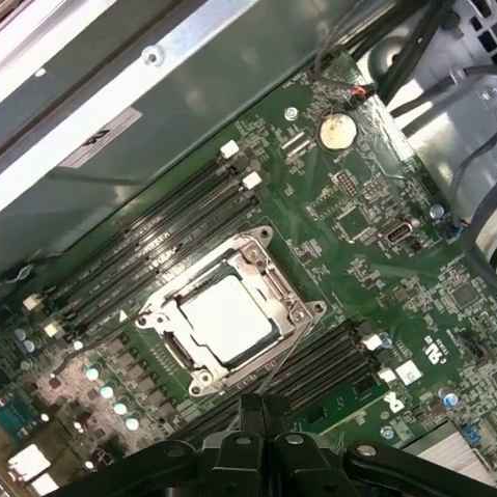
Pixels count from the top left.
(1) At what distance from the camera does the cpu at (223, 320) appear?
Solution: 0.249 metres
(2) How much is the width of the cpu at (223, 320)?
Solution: 0.043 metres
